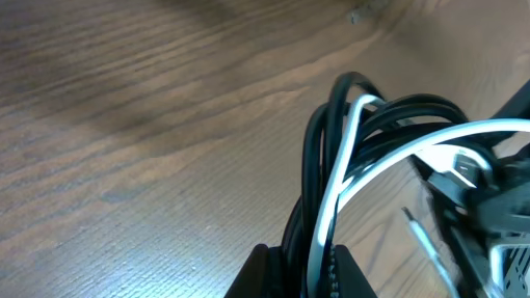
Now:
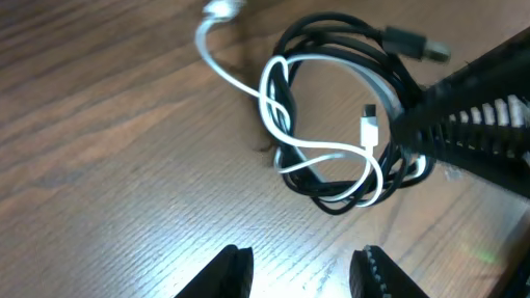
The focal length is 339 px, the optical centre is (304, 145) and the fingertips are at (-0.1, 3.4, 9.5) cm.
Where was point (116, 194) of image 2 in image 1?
[165, 212]
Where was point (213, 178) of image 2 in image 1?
[241, 204]
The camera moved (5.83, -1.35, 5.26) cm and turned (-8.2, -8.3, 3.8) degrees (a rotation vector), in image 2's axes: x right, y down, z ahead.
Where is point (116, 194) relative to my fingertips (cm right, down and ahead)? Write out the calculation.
Match in image 1: (165, 212)
Lens distortion: small
Corrected for the turn = (165, 212) rotated by (8.2, 8.3, -3.8) degrees = (224, 168)
Shift in x = 224 - 116 = 108 px
Pixels from centre = 224 - 304 = -80 px
Depth = (focal length * move right - pixels from centre * move ahead) / shift = (339 * 5.83 - (-80) * 5.26) / 108 = (1976.37 - (-420.8)) / 108 = 2397.17 / 108 = 22.2 cm
Right of the camera = (x - centre x) * depth / focal length = (116 - 304) * 22.2 / 339 = -12.3 cm
Down from the camera = (y - centre y) * depth / focal length = (194 - 145) * 22.2 / 339 = 3.2 cm
From the fingertips = (right, down, depth) - fingertips = (-12.3, 3.2, 22.2) - (-0.1, 3.4, 9.5) = (-12.2, -0.2, 12.7) cm
Would closing now pinch that exact spot? no
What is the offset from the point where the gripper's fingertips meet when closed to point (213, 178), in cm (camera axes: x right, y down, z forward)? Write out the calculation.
Match in image 1: (241, 204)
Lens distortion: small
Corrected for the turn = (241, 204) rotated by (8.2, 8.3, -3.8) degrees = (294, 157)
Shift in x = 294 - 213 = 81 px
Pixels from centre = 294 - 304 = -10 px
Depth = (focal length * move right - pixels from centre * move ahead) / shift = (339 * 5.83 - (-10) * 5.26) / 81 = (1976.37 - (-52.6)) / 81 = 2028.97 / 81 = 25.0 cm
Right of the camera = (x - centre x) * depth / focal length = (213 - 304) * 25.0 / 339 = -6.7 cm
Down from the camera = (y - centre y) * depth / focal length = (178 - 145) * 25.0 / 339 = 2.4 cm
From the fingertips = (right, down, depth) - fingertips = (-6.7, 2.4, 25.0) - (-0.1, 3.4, 9.5) = (-6.6, -1.0, 15.5) cm
Would closing now pinch that exact spot? no
